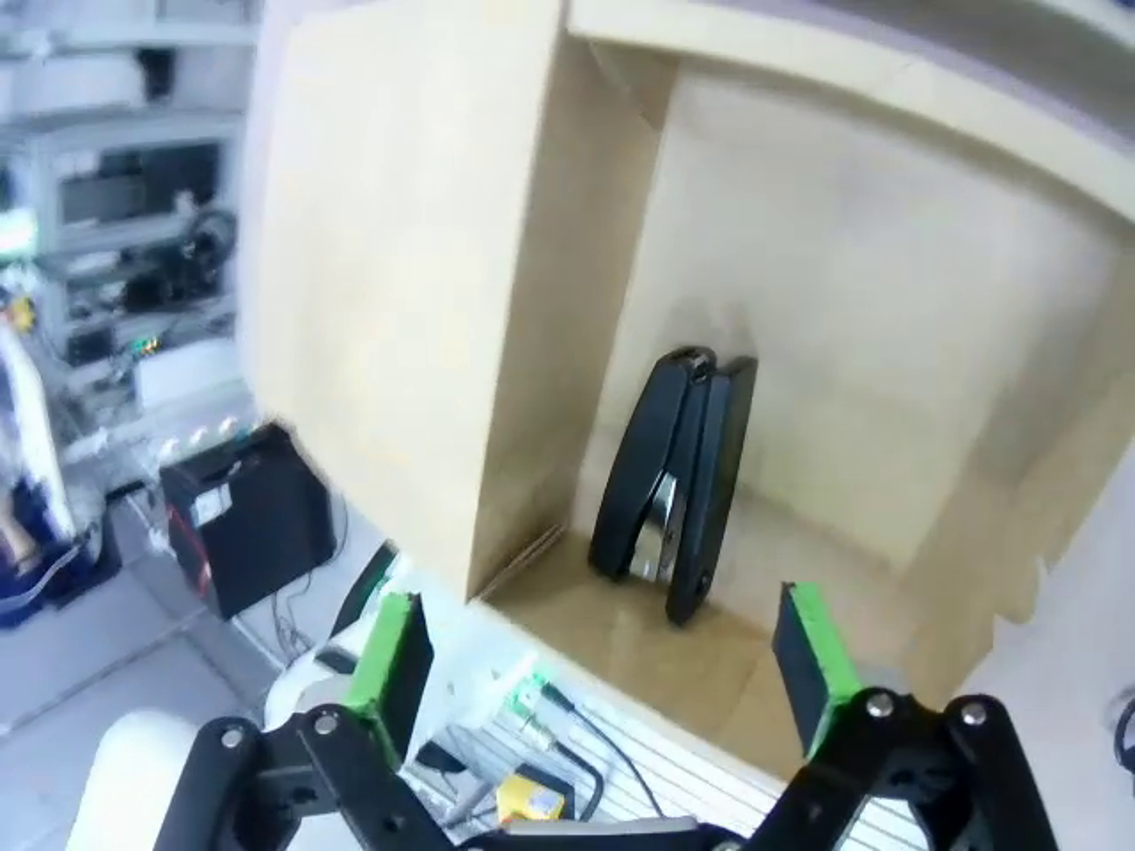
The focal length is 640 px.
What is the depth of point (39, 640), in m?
2.57
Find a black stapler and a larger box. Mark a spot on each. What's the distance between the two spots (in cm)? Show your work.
Black stapler: at (667, 497), depth ≈ 26.8 cm
Larger box: at (529, 195), depth ≈ 18.4 cm
Difference across the image ≈ 11.3 cm
Depth difference = 26.8 - 18.4 = 8.4 cm
Total distance = √(difference across the image² + depth difference²) = √(11.3² + 8.4²) = 14.1 cm
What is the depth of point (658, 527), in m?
0.28
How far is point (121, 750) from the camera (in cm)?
32.7
